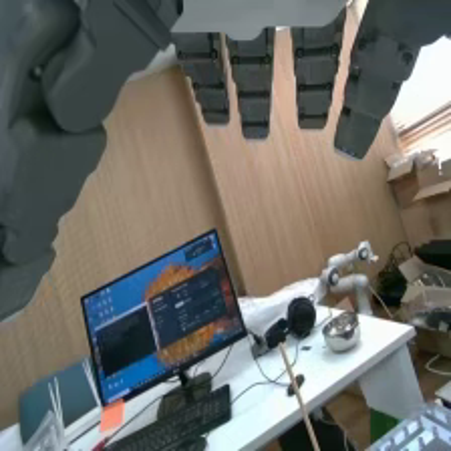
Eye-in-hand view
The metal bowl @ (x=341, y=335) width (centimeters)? 10.2 cm
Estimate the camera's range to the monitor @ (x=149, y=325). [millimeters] 1015 mm
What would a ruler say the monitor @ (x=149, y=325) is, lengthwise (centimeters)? 53.2 cm
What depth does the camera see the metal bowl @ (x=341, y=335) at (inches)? 31.3 in
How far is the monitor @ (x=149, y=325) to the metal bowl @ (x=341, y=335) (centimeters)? 65.5 cm
